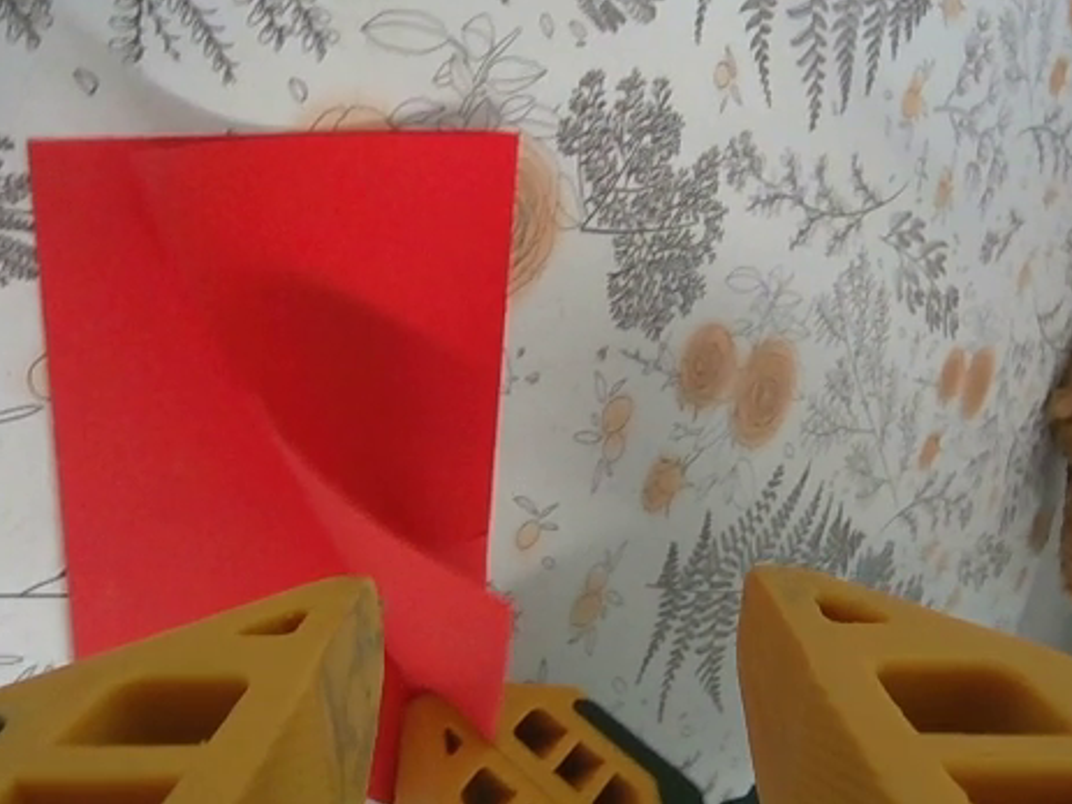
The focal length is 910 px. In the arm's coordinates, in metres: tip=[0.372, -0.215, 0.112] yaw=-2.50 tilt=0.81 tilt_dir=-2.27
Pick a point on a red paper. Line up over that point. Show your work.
Red paper: pixel (276, 392)
Spot straight below the gripper: (160, 372)
Error right in the image ≈ 0.022 m
Error up in the image ≈ -0.010 m
Image right, in the arm's axes = (cos(yaw), sin(yaw)) = (cos(-2.50), sin(-2.50)) = (-0.801, -0.598)
Image up, in the arm's axes = (-sin(yaw), cos(yaw)) = (0.598, -0.801)
Move = error right × image right + error up × image up = 0.022 × (-0.801, -0.598) + (-0.010) × (0.598, -0.801) = (-0.024, -0.005) m
New position = tip + move = (0.372, -0.215) + (-0.024, -0.005) = (0.348, -0.220) m
Distance to move = √((-0.024)² + (-0.005)²) = 0.025 m
Already lined up (within 0.02 m)? 0.025 ≥ 0.02, so no
